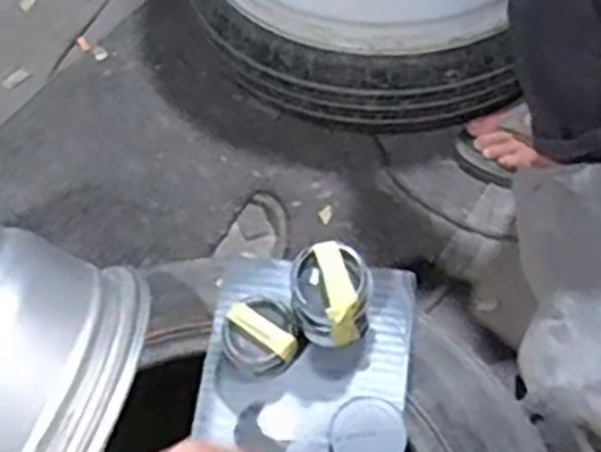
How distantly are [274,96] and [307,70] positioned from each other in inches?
2.81

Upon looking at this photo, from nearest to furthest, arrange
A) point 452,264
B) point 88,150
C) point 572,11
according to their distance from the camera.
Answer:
point 572,11, point 452,264, point 88,150

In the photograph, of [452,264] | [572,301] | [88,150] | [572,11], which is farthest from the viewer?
[88,150]

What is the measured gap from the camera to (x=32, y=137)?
3.709ft

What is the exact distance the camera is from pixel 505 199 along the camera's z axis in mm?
1020

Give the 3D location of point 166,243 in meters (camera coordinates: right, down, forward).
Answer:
(-0.157, 0.020, 1.023)

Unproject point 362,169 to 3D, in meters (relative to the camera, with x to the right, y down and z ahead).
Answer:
(0.076, -0.070, 1.079)

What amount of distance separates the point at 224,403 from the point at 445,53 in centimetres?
49.5

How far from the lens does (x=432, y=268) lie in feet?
3.203

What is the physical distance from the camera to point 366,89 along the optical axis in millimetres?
1016

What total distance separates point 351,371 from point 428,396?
66mm

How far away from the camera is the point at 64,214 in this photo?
1047mm

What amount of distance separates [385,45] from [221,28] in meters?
0.217

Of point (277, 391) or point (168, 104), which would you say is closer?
point (277, 391)

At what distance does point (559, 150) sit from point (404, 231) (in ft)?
0.648

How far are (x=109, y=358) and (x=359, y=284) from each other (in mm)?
204

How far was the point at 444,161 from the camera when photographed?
3.512ft

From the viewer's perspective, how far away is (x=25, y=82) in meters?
1.190

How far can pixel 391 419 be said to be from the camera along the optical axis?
704 millimetres

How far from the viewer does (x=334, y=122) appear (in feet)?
3.533

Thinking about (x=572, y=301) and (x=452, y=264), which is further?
(x=452, y=264)

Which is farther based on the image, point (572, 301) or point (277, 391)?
point (572, 301)

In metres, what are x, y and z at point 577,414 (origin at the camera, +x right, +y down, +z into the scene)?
(0.259, 0.175, 0.819)
